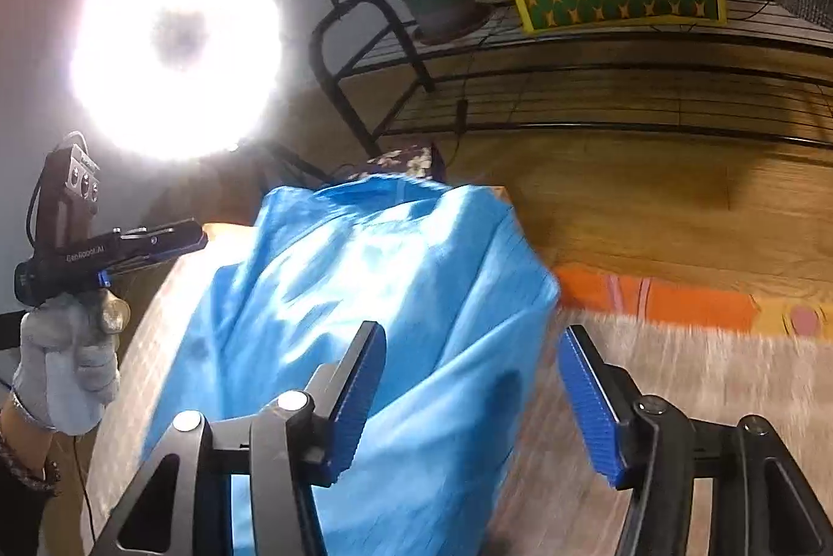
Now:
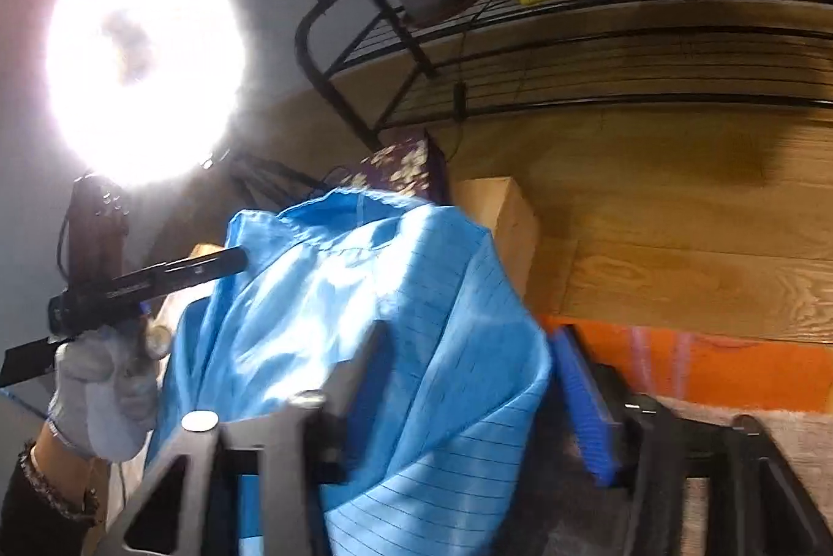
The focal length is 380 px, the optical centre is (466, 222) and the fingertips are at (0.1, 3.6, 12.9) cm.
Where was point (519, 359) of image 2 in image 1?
[533, 287]
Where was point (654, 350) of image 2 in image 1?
[623, 288]
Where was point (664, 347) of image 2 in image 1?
[631, 287]
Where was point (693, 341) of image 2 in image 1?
[652, 282]
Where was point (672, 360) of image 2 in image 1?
[637, 295]
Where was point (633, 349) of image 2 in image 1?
[608, 288]
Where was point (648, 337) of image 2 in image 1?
[620, 280]
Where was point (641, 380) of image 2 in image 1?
[615, 306]
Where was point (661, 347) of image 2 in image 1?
[629, 287]
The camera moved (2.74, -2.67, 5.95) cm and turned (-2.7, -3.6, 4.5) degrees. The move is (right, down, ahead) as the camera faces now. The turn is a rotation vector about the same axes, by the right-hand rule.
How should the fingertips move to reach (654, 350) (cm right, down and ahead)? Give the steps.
In image 1: (623, 288)
Lens distortion: too large to triangulate
Estimated depth ≈ 11.7 cm
Right of the camera ≈ 6.7 cm
Down from the camera ≈ 4.5 cm
From the fingertips = (right, down, depth) − fingertips = (6.7, 4.5, 11.7) − (0.1, 3.6, 12.9) = (6.6, 0.9, -1.2) cm
Between the fingers? no
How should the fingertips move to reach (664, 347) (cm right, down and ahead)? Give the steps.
In image 1: (631, 287)
Lens distortion: too large to triangulate
Estimated depth ≈ 11.6 cm
Right of the camera ≈ 7.0 cm
Down from the camera ≈ 4.4 cm
From the fingertips = (right, down, depth) − fingertips = (7.0, 4.4, 11.6) − (0.1, 3.6, 12.9) = (6.9, 0.8, -1.3) cm
Between the fingers? no
